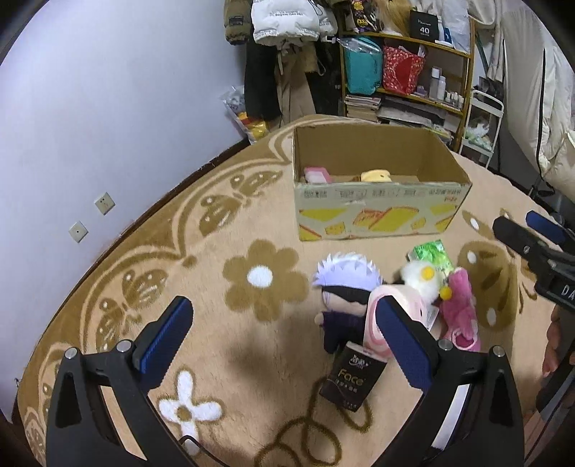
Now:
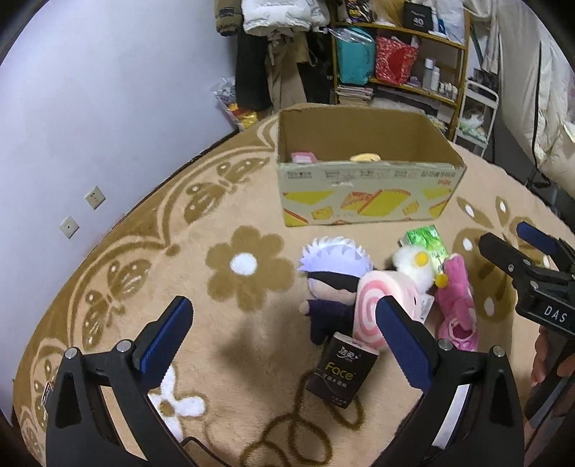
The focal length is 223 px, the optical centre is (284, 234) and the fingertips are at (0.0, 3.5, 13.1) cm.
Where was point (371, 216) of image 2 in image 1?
[381, 231]
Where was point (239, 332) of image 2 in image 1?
[255, 341]
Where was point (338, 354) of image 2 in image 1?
[350, 362]
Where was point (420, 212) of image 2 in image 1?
[427, 226]
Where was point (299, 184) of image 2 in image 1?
[314, 202]
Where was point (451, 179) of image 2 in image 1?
[457, 195]
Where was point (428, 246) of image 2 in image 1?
[434, 261]
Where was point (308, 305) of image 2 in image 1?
[323, 317]
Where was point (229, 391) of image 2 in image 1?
[245, 396]
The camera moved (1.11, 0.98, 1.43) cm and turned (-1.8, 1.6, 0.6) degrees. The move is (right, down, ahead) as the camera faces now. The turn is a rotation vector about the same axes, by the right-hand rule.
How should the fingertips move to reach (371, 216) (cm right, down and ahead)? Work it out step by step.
Match in image 1: (381, 231)
Lens distortion: small
Without the rotation = (381, 231) rotated by (1.8, -1.6, -0.6) degrees = (374, 223)
Shift in y = 223 - 216 = 7 px, too small to triangulate
Depth by eye ~ 28.6 cm
Right of the camera ~ 11.8 cm
Down from the camera ~ -2.5 cm
From the fingertips = (right, down, depth) - fingertips = (11.8, -2.5, 28.6) - (0.0, 3.5, 13.1) = (11.8, -6.0, 15.5) cm
If I closed now, would that point be between the fingertips? no
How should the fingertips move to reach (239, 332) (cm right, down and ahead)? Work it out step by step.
Match in image 1: (255, 341)
Lens distortion: too large to triangulate
Depth by eye ~ 22.4 cm
Right of the camera ~ -4.9 cm
Down from the camera ~ 10.7 cm
From the fingertips = (right, down, depth) - fingertips = (-4.9, 10.7, 22.4) - (0.0, 3.5, 13.1) = (-4.9, 7.2, 9.3) cm
If I closed now, would that point be between the fingertips? no
